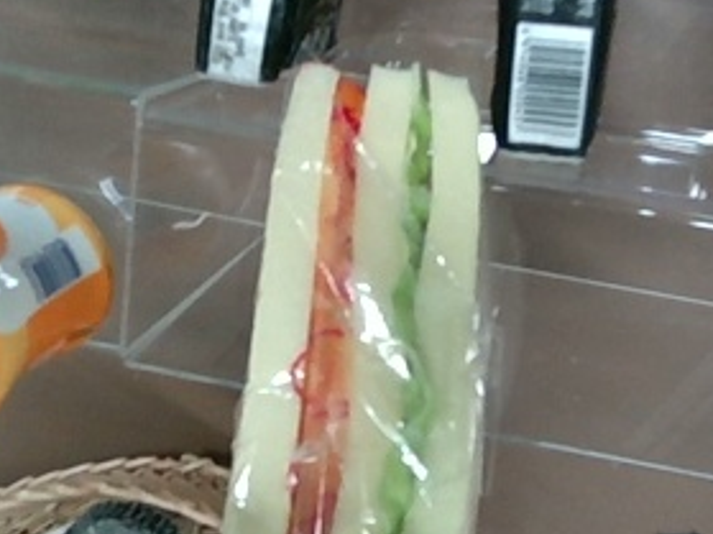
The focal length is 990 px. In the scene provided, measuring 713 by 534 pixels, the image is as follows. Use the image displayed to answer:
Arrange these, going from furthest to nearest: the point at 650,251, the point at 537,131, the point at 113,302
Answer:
the point at 650,251 → the point at 113,302 → the point at 537,131

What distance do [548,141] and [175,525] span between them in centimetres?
24.6

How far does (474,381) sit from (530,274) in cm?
20.5

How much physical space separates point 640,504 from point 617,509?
11 mm

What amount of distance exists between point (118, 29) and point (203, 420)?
0.608 feet

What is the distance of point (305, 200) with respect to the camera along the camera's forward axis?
23.5 cm

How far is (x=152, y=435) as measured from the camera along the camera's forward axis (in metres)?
0.486

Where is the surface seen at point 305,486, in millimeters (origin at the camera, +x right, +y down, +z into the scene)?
(-10, 45, 206)

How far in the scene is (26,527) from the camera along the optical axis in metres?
0.495

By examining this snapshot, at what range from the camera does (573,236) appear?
0.410 m

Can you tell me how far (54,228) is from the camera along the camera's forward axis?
276mm

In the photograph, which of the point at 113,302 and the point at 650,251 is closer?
the point at 113,302

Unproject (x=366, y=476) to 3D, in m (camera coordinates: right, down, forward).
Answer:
(0.003, 0.043, 0.208)

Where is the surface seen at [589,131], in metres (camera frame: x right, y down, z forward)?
(0.063, -0.037, 0.262)

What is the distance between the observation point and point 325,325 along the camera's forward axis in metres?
0.221

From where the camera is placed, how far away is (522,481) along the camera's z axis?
1.474 feet

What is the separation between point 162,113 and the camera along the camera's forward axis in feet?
0.944

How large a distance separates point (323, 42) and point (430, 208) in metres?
0.091

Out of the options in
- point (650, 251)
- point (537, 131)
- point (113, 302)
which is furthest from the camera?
point (650, 251)

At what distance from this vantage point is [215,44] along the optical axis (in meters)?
0.274

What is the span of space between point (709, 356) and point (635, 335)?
0.107 ft

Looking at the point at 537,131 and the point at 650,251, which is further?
the point at 650,251
